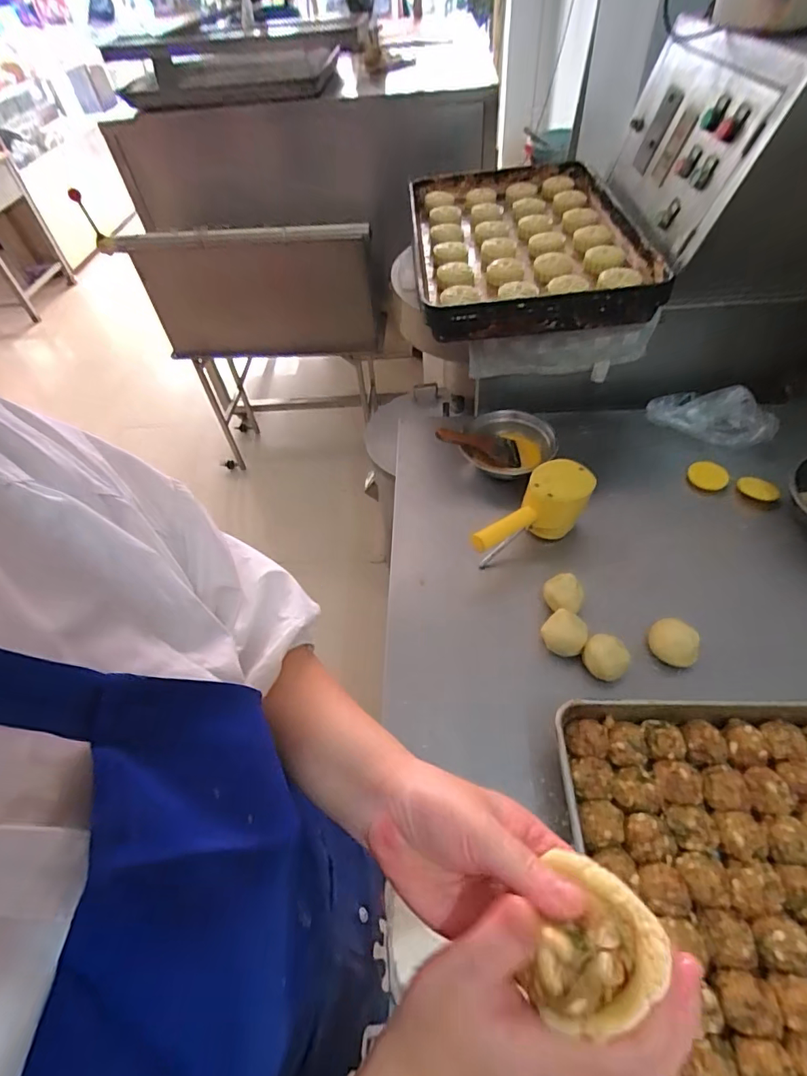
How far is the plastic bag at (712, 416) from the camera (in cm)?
88.6
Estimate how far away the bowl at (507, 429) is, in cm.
88.3
